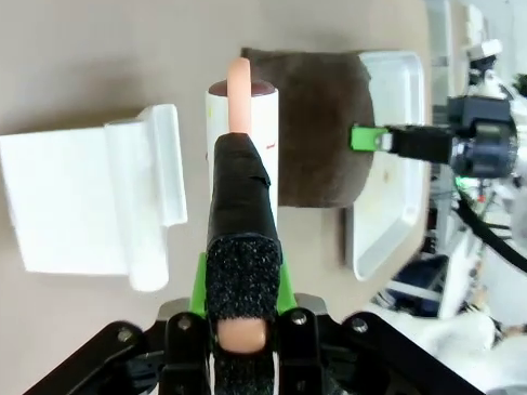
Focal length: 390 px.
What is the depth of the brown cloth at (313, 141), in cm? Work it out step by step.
Real size ≈ 16.2 cm
Opposite edges: (304, 53), (320, 206)
Size in pixels = √((320 − 304)² + (206 − 53)²) = 154 px
Depth = focal length × real size ÷ size in pixels = 390 × 16.2 ÷ 154 = 41.0 cm
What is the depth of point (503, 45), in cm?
261.5
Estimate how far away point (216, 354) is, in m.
0.096
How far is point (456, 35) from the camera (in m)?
1.571
